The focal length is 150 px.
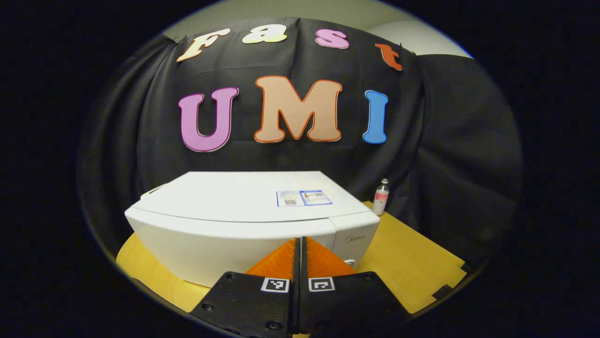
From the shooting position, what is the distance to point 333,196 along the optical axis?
24.9 centimetres

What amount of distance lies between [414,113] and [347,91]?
44.3 cm

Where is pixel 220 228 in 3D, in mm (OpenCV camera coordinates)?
(-92, 75, 145)

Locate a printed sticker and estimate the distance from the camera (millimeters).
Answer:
(303, 198), 240 millimeters

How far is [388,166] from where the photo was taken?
66.2 centimetres

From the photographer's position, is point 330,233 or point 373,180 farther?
point 373,180

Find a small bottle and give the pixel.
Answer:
[381, 197]

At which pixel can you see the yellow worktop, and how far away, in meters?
[408, 263], 0.276 meters

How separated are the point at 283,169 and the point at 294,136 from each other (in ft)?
0.492

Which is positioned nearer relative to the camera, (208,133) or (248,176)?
(248,176)

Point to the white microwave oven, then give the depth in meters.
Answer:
[248,220], 0.168 meters

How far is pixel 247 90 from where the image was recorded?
478 mm

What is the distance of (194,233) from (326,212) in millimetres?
173

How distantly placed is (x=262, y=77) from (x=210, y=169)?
1.528 ft

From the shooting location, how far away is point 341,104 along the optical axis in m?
0.546

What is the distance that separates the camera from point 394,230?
46.4 cm

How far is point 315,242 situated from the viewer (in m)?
0.126

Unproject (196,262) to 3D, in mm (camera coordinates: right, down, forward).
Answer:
(-152, 152, 140)

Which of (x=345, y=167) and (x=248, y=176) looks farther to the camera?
(x=345, y=167)

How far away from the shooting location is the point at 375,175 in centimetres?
66.2

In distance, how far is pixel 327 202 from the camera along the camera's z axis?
0.228 m
